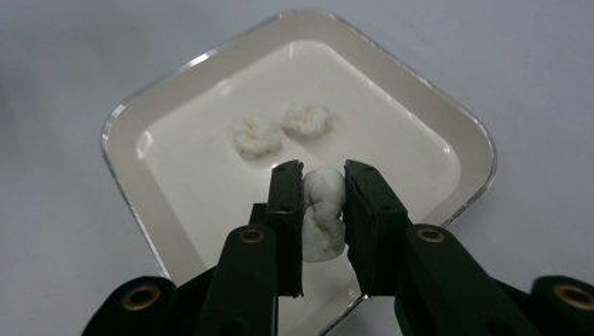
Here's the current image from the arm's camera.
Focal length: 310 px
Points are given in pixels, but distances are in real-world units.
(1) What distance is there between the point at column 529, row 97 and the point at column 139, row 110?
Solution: Approximately 21.3cm
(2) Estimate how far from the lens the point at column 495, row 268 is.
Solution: Approximately 12.8cm
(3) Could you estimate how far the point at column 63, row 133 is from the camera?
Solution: Approximately 18.2cm
